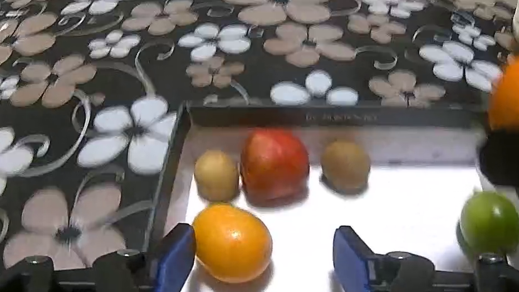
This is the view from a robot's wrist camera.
Query: After the wrist spins the camera half a turn around its viewing axis, where would the green fruit near [489, 219] be relative to the red fruit near [273, 156]: left or right?
Result: Left.
Query: As the camera sees it, on which side, right or left, is the green fruit near [489, 219] free to be touched without a sideways swipe also catching the red fruit near [273, 156]?
Result: Right.
